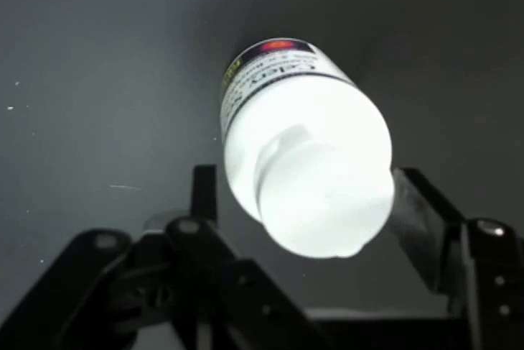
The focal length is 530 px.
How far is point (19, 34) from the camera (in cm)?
23.8
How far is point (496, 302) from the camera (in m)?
0.091
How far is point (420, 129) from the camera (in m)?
0.250
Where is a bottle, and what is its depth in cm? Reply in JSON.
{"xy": [307, 144], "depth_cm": 15.4}
